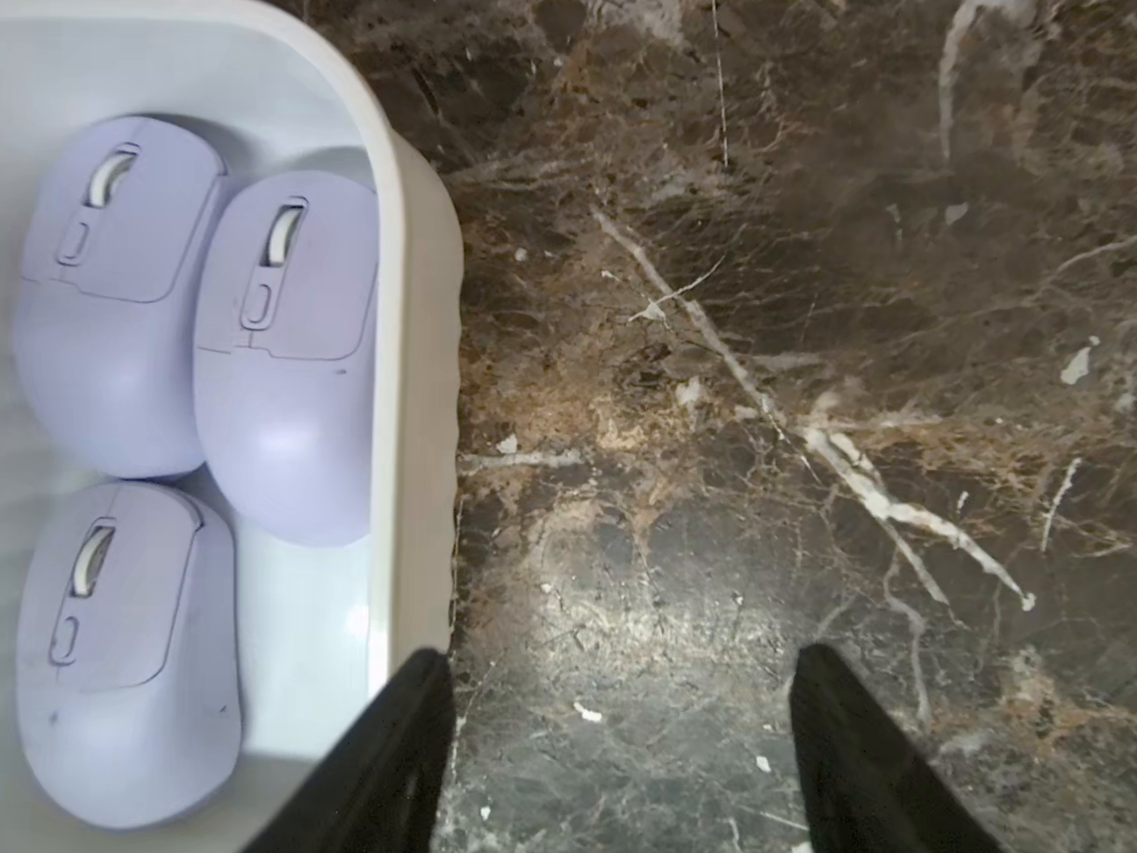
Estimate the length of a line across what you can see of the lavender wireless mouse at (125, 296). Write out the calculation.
Real span ≈ 4.8 cm
Opposite edges: (21, 287), (194, 303)
Span in the image = √((194 - 21)² + (303 - 287)²) = 174 px
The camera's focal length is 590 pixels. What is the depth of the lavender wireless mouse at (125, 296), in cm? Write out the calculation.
Distance = focal length · real span / span in the image = 590 · 4.8 / 174 = 16.3 cm
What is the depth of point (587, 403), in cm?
19.1
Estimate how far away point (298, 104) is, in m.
0.17
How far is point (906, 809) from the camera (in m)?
0.06
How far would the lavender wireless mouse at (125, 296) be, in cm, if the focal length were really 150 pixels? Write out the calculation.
Distance = focal length · real span / span in the image = 150 · 4.8 / 174 = 4.1 cm
